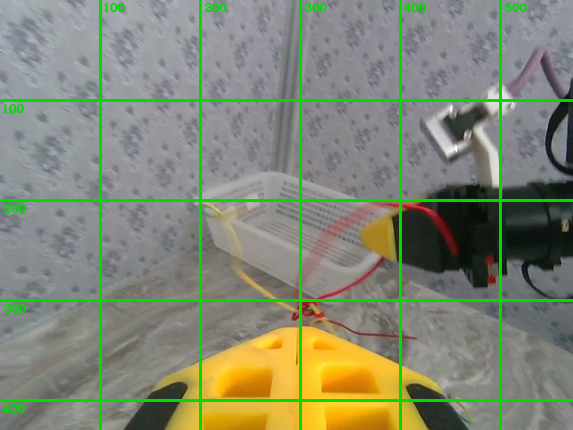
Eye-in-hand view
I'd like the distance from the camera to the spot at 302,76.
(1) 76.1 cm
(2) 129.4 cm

(1) 76.1 cm

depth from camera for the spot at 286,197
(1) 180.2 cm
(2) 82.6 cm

(2) 82.6 cm

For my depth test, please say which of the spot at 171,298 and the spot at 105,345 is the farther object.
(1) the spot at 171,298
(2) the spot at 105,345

(1) the spot at 171,298

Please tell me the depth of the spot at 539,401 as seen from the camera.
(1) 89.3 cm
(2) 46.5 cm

(2) 46.5 cm

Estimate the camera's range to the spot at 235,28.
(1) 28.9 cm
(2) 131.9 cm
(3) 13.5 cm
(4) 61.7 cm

(4) 61.7 cm

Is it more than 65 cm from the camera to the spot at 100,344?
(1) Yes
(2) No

(2) No

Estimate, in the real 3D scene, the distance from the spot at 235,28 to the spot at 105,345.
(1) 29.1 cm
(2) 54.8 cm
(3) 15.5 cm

(2) 54.8 cm

